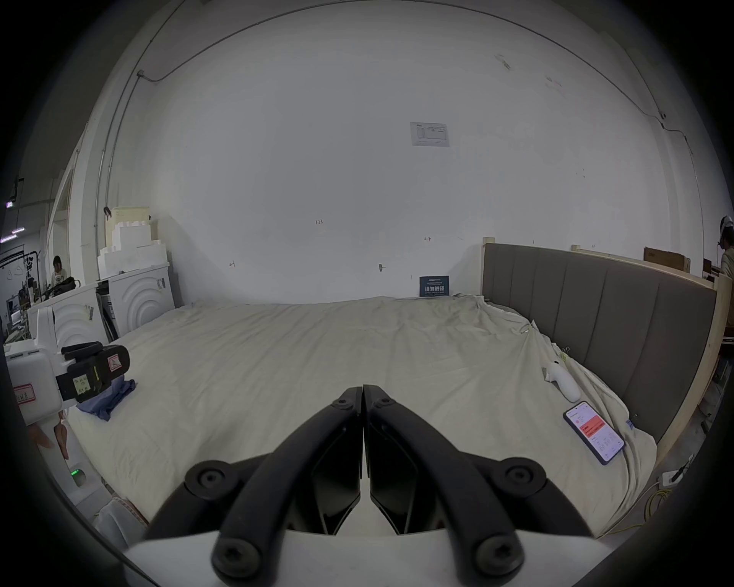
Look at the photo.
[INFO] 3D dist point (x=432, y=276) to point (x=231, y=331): 3.5 feet.
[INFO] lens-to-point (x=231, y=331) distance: 2.6 feet.
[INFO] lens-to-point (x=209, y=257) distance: 4.1 feet.
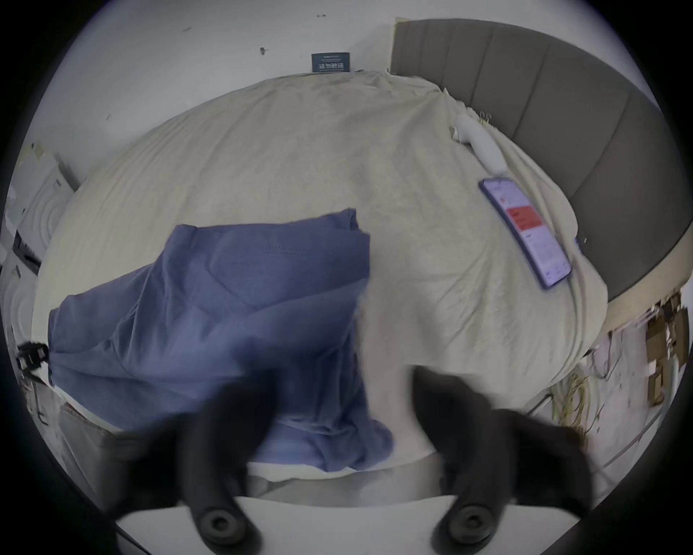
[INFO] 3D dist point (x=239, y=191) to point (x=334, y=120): 0.6 feet.
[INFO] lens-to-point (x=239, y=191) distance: 0.7 feet.
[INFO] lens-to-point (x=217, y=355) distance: 0.5 feet.
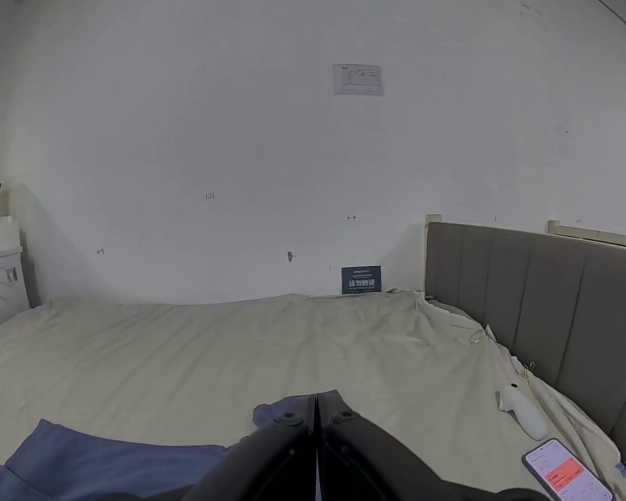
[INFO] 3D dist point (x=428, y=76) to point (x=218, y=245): 4.1 feet.
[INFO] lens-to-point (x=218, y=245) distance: 3.9 feet.
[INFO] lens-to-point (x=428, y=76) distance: 3.7 feet.
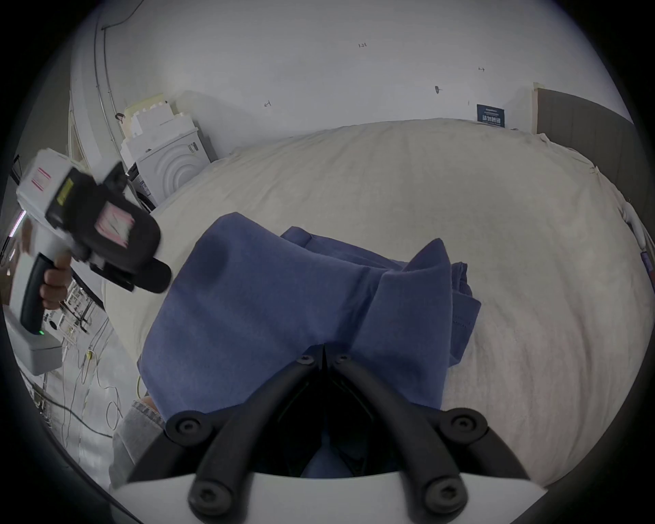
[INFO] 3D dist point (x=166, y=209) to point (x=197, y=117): 3.7 feet.
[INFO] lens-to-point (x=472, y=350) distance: 0.3 feet.
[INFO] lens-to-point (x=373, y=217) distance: 0.7 feet.
